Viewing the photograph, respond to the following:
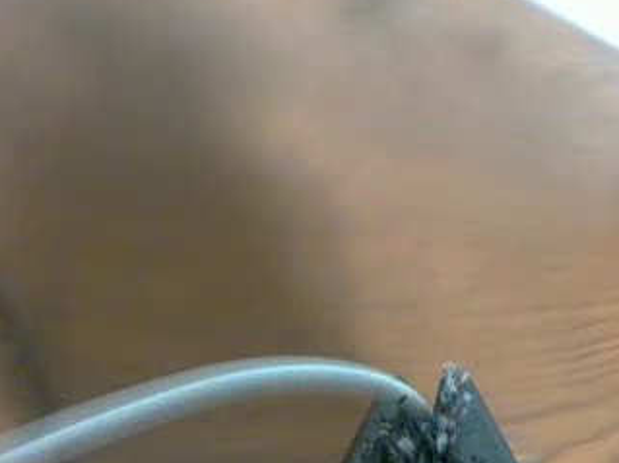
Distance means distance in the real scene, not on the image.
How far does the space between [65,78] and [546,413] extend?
10.04 inches

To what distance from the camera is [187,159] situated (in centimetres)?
24.4

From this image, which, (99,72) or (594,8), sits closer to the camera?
(99,72)

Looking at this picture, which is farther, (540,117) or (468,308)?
(540,117)

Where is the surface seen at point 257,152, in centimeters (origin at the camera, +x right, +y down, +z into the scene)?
(-2.0, -3.2, 26.1)

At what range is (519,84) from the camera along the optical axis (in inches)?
14.58

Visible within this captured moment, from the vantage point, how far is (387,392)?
0.849 feet

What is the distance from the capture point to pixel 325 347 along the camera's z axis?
250 mm

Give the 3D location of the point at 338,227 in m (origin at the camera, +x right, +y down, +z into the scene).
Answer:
(0.013, -0.002, 0.270)

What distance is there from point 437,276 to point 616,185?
18.6 cm

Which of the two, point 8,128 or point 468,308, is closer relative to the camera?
point 8,128

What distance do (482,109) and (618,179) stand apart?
12.7 centimetres

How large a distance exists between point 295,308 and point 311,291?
0.010 m

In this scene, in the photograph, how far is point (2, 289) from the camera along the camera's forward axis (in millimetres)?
203

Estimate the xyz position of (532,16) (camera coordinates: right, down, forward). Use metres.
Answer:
(0.150, -0.145, 0.402)

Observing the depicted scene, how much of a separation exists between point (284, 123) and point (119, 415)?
130mm

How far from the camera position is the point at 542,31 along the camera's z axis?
1.325 ft

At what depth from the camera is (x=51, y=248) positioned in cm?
21.2

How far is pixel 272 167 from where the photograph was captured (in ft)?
0.861

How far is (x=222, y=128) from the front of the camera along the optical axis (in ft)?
0.839

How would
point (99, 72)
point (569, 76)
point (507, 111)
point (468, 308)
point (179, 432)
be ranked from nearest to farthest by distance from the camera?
point (179, 432), point (99, 72), point (468, 308), point (507, 111), point (569, 76)

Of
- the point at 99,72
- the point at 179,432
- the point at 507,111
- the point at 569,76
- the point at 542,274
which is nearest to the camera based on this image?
the point at 179,432

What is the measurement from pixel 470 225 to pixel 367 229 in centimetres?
6.5
